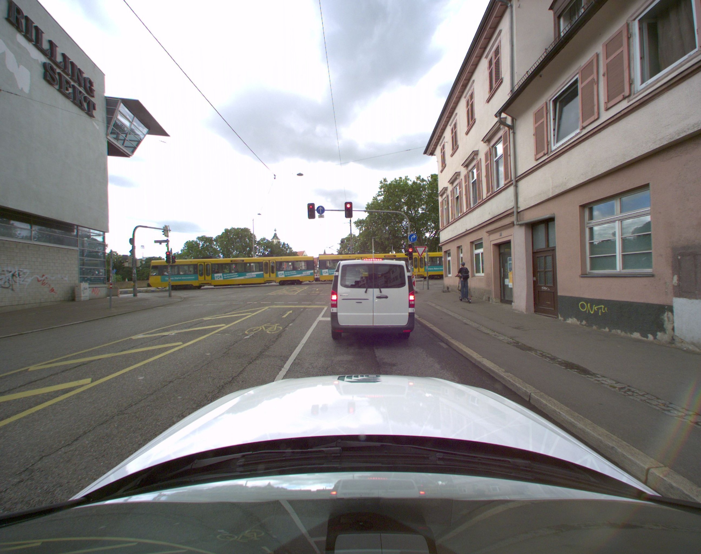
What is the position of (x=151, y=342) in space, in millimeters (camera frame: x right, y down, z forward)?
(-4729, 1540, 6084)

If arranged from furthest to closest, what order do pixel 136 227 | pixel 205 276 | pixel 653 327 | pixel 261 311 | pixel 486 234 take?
1. pixel 205 276
2. pixel 136 227
3. pixel 486 234
4. pixel 261 311
5. pixel 653 327

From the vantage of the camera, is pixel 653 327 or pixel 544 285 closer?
pixel 653 327

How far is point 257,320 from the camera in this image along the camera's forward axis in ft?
28.3

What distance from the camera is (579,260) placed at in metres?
6.87

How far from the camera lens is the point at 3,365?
4734mm

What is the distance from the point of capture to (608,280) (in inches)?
240

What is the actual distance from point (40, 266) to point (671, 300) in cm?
2504

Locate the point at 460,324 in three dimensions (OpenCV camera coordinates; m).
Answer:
(2.94, 1.37, 7.38)

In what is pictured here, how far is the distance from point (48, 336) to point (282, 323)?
6.38m

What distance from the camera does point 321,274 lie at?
32.1 metres

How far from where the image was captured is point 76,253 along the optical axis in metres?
16.7

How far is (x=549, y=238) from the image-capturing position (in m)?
8.29

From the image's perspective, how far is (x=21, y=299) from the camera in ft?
43.7

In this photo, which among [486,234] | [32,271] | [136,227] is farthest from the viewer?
[136,227]

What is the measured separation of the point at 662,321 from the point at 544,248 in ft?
12.4

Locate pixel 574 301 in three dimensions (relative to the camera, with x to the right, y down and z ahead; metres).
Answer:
(5.90, 0.70, 7.08)

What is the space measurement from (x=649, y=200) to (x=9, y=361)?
12723mm

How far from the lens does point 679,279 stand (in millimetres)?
4771

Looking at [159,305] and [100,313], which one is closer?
[100,313]

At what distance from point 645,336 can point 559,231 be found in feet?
10.8

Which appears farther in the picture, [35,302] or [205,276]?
[205,276]

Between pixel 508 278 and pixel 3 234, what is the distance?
23.3m
